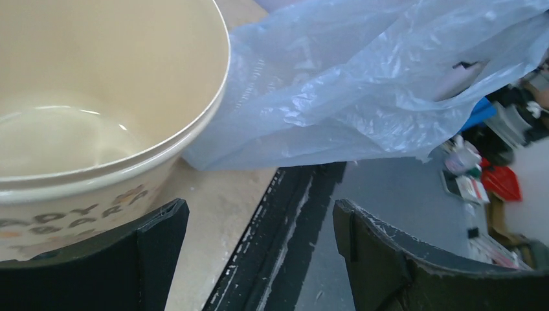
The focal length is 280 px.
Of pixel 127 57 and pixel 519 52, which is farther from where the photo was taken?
pixel 127 57

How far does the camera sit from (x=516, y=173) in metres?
2.755

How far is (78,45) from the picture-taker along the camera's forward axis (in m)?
0.293

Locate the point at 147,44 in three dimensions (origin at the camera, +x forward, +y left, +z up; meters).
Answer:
(0.289, 0.137, 0.119)

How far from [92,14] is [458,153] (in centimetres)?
88.5

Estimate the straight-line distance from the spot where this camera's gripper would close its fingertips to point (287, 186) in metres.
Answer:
0.333

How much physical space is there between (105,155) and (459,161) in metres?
0.849

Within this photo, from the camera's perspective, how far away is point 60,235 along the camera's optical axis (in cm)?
18.5

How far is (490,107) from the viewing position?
727 mm

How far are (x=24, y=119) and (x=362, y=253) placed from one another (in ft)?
1.355

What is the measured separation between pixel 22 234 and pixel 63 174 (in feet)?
0.257

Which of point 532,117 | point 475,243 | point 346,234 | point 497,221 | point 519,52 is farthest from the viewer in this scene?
point 497,221

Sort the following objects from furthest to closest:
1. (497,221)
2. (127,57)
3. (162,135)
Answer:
(497,221) → (162,135) → (127,57)

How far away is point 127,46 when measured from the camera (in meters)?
0.297

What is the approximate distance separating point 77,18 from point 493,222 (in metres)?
3.078

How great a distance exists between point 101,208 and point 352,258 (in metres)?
0.151

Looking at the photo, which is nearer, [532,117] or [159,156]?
[159,156]

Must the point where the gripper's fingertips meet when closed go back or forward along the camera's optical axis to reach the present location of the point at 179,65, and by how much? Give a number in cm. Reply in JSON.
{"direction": "forward", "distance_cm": 13.4}

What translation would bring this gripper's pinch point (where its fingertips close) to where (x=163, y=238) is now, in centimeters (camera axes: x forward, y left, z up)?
(-3.5, 4.0, -0.8)

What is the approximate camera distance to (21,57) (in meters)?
0.287

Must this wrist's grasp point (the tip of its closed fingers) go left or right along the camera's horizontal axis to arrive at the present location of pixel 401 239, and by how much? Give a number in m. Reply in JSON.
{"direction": "right", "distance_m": 0.048}

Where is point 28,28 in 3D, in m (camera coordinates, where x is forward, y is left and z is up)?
(0.268, 0.242, 0.125)

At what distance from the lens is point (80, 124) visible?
1.183 feet

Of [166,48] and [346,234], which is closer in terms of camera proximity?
[346,234]

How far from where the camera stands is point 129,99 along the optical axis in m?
0.356

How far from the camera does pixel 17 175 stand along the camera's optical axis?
30.3cm

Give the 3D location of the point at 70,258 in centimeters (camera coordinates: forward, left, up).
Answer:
(6.9, 5.2, -2.5)
